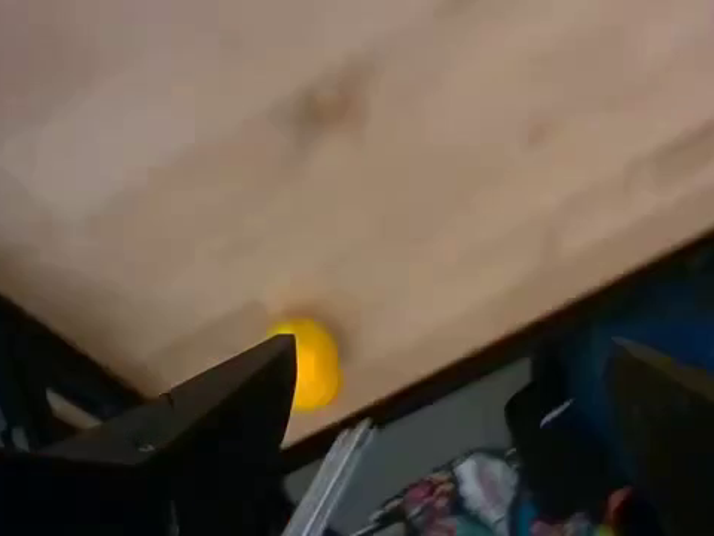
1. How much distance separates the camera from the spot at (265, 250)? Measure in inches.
11.3
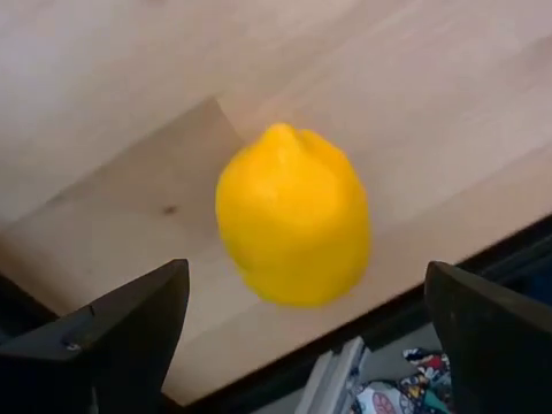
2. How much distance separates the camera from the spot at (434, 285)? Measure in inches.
3.6
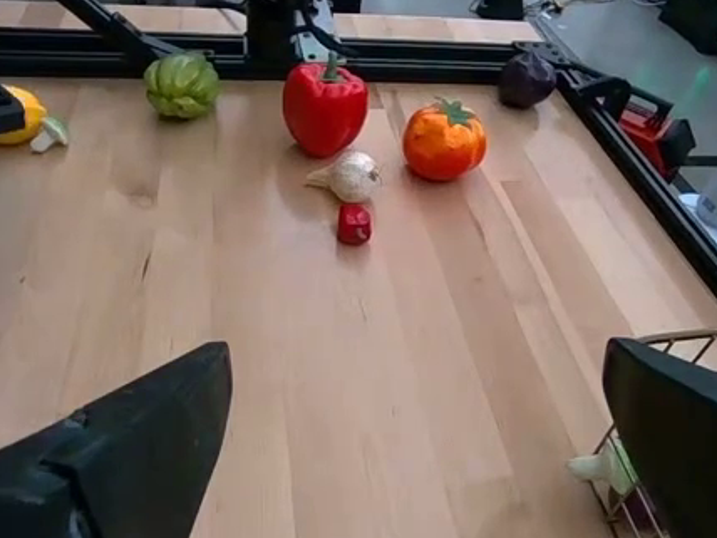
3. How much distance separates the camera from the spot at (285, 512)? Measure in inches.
12.5
